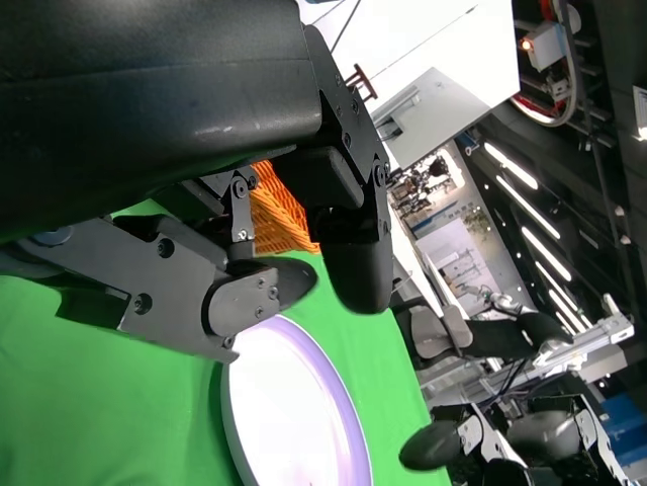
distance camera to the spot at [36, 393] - 0.2 m
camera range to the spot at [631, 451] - 5.6 m
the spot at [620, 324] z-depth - 2.3 m
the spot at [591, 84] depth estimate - 4.2 m
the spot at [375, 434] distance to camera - 0.5 m
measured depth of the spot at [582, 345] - 2.3 m
